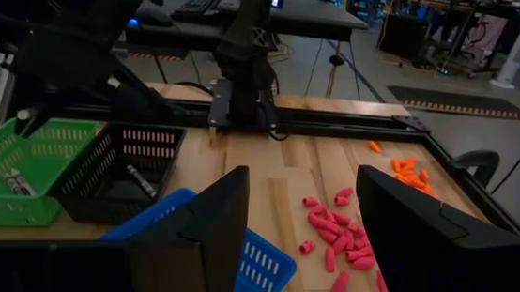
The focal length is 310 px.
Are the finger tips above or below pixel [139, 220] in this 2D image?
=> above
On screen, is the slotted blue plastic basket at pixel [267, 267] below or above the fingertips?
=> below
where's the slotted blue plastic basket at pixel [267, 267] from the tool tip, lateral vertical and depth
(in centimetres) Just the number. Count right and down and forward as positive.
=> [-1.8, +17.3, +12.7]
